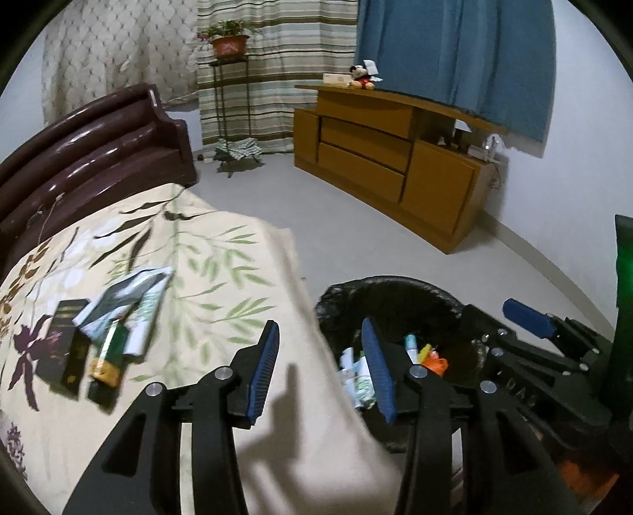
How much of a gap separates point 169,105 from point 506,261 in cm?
288.5

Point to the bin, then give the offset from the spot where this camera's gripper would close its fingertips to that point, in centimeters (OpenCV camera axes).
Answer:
[395, 285], offset (11.2, -0.6, 21.8)

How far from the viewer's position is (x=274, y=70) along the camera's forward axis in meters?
1.493

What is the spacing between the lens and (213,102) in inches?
63.25

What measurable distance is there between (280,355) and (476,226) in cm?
165.0

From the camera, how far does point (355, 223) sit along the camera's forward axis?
1.296 metres

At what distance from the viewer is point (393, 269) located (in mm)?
1051

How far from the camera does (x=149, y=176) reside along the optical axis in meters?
1.269

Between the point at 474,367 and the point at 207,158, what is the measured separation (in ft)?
7.921

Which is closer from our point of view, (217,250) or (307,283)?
(217,250)

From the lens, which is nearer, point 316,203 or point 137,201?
point 137,201

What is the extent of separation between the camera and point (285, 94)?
5.437 feet

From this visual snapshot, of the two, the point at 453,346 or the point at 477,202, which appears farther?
the point at 477,202

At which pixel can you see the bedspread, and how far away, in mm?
(222, 285), 187 mm

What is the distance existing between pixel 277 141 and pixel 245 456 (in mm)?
2243

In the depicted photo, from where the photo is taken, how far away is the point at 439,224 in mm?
1085

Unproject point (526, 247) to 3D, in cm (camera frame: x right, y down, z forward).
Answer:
(131.1, -11.9, 112.7)

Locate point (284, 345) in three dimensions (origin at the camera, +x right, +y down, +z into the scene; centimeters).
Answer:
(-2.4, 5.2, 15.4)

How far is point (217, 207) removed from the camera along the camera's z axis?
1.401 m
